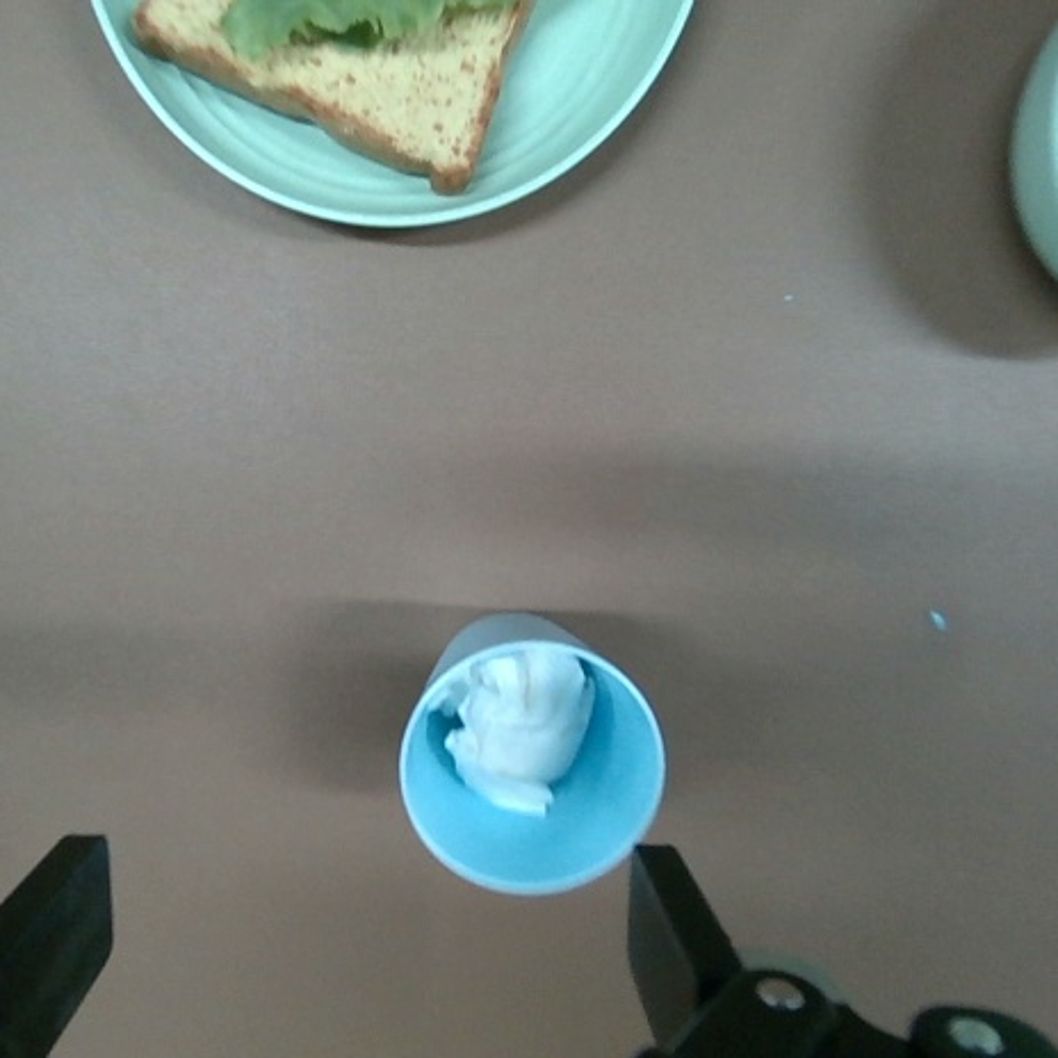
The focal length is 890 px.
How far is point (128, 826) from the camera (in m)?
0.349
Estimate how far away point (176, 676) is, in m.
0.338
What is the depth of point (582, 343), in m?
0.315
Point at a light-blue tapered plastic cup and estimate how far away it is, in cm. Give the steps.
Pixel: (498, 849)
Edge pixels: (474, 883), (590, 650)
Span in pixels = √((590 − 474)² + (883 − 650)²) = 260 px
Actual span ≈ 8.6 cm
Depth = focal length × actual span / span in pixels = 890 × 8.6 / 260 = 29.4 cm
